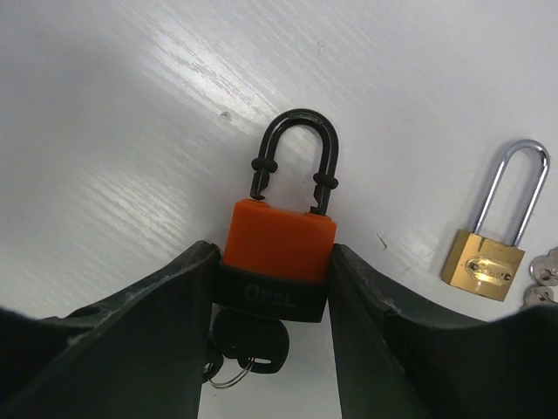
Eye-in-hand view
If I drew a straight line from the spot at (421, 371) to the spot at (173, 62), how long would it be? (Unit: mm) Number only.
136
Say which is nearer to the lens: the spot at (336, 353) or the spot at (555, 241).
spot at (336, 353)
Depth estimate for the spot at (98, 270), please. (Unit: mm) Number only.
150
Determine whether the spot at (421, 371) is positioned at a distance of less than 97 mm from the camera.
yes
